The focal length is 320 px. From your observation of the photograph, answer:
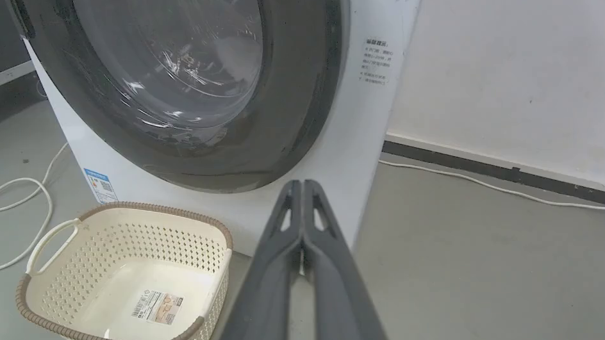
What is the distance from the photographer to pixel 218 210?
58.8cm

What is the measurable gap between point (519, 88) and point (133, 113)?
867 millimetres

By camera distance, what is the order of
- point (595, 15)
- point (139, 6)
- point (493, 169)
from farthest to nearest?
point (493, 169)
point (595, 15)
point (139, 6)

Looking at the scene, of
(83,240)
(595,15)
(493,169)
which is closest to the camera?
(83,240)

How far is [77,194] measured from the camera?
80.3cm

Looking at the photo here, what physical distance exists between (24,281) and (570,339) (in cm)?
95.8

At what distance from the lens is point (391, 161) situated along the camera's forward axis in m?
0.987

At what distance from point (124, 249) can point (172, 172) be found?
264 millimetres

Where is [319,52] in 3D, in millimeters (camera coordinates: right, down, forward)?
(16, -111, 296)

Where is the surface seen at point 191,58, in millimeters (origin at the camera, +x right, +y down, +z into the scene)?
(-164, -164, 455)

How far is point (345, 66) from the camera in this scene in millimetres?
346

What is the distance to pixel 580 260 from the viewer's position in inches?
28.73

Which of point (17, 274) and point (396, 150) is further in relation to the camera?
point (396, 150)

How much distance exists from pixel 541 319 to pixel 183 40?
2.723ft

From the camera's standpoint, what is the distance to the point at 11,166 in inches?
34.71

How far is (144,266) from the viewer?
0.642m

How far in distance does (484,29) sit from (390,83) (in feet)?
1.847

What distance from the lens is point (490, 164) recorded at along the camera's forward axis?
910 millimetres

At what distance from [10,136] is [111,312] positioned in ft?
2.817

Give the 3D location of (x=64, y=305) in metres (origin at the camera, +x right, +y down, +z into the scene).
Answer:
(-0.411, 0.234, 0.513)

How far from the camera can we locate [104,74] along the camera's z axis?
1.559 feet

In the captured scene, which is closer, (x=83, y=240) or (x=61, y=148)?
(x=83, y=240)
